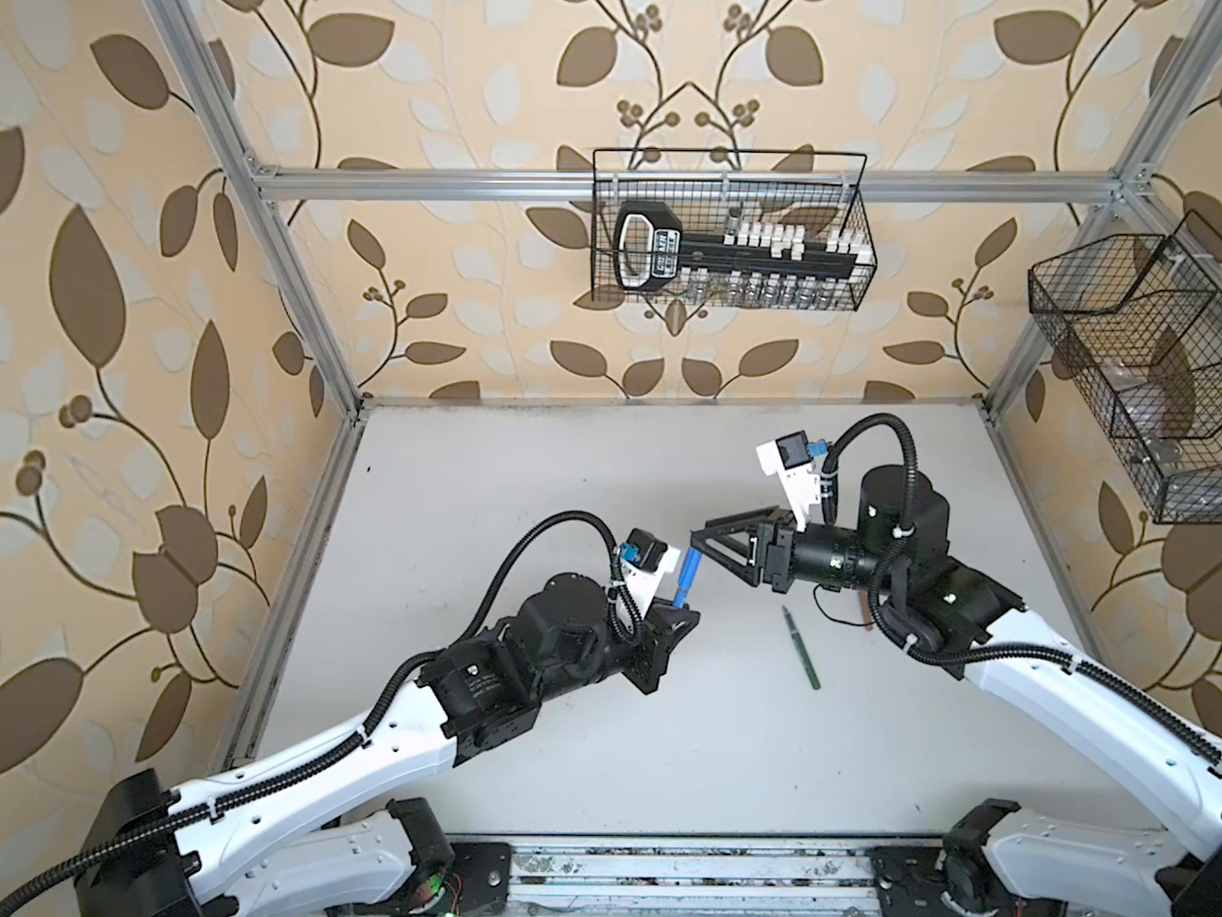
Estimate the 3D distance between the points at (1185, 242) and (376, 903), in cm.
114.9
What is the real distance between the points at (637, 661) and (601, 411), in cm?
65.0
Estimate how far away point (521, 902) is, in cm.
74.0
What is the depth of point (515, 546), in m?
0.673
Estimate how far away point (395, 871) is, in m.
0.613
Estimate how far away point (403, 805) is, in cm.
67.2
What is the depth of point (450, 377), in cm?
121.9
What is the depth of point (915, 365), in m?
1.193
